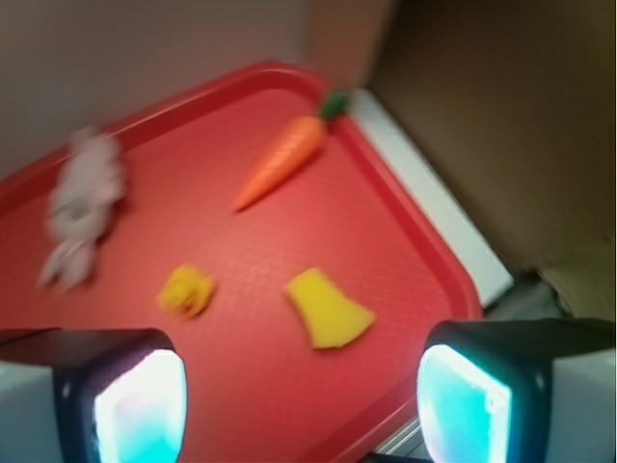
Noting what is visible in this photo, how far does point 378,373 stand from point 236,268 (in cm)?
13.6

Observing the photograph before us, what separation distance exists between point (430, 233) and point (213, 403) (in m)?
0.213

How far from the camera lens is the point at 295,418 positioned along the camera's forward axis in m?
0.229

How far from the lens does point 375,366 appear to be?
239 mm

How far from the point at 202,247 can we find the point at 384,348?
16.4 centimetres

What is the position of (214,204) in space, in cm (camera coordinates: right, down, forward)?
(-6.6, -2.7, 26.7)

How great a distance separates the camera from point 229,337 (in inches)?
9.34

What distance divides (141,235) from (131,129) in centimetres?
9.9

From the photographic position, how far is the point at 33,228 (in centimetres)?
25.4

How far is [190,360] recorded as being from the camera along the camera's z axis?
0.767 feet

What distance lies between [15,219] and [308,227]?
251 millimetres

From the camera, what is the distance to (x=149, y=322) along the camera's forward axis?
240 millimetres

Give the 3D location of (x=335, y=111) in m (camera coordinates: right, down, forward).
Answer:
(0.039, -0.115, 0.291)

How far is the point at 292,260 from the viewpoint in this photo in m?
0.258

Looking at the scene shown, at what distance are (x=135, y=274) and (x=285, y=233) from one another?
0.123m

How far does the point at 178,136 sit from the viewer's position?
28.8cm

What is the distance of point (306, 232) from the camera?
26.6 cm

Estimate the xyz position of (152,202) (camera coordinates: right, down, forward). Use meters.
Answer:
(-0.118, -0.029, 0.265)
